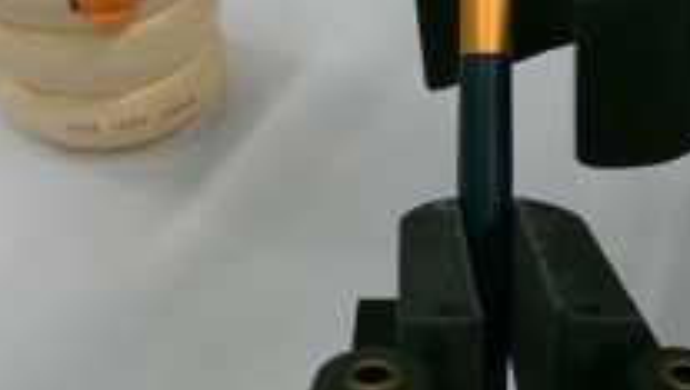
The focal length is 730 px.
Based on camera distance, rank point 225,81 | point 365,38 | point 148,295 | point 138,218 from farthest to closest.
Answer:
point 365,38
point 225,81
point 138,218
point 148,295

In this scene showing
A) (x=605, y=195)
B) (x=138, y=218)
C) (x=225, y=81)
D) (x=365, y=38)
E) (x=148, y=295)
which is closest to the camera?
(x=148, y=295)

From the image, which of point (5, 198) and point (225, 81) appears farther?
point (225, 81)

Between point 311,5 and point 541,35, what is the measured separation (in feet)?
0.954

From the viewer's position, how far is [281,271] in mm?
297

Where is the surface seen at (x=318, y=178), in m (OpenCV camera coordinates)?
(-0.011, -0.007, 0.329)

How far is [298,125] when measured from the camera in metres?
0.348

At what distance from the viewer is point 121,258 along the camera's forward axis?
0.979 ft

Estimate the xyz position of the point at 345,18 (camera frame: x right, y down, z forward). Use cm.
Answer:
(0.1, -9.6, 40.0)

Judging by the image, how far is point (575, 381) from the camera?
0.233 feet

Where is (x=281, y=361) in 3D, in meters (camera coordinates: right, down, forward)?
(-0.023, 0.062, 0.273)

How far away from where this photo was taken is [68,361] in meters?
0.270

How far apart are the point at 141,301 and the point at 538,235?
0.228 m

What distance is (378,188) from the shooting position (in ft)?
1.071

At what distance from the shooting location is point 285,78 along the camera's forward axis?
368 mm

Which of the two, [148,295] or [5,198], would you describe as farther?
[5,198]

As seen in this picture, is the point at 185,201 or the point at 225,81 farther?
the point at 225,81

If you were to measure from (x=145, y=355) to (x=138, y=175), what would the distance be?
87 mm

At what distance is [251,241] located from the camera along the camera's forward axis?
0.306m

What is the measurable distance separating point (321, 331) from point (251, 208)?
6.6 cm

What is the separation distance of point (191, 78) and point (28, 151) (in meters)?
0.078

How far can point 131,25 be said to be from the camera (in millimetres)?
285

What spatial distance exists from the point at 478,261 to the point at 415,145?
25.5 centimetres
